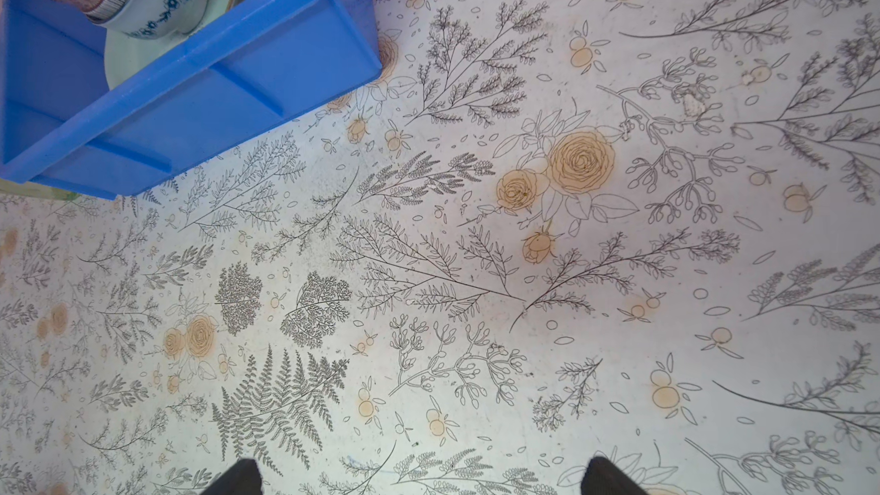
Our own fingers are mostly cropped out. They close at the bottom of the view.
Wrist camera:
Compute the x-y correction (gripper frame, no approach) needed to point the gripper at the blue plastic bin at (88, 138). Left: 26.3 centimetres, then up: 6.5 centimetres
How far must the end effector move forward until its tips are level with the blue plastic bin at (88, 138)? ~23.2 centimetres
